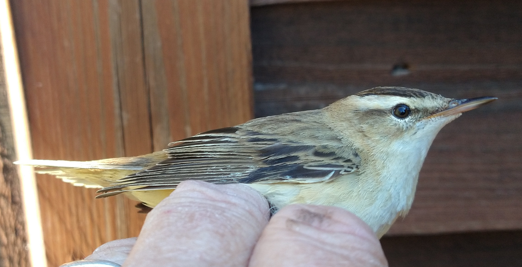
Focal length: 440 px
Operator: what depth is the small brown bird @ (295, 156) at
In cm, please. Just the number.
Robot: 10.9
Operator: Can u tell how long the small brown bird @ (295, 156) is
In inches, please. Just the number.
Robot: 4.9
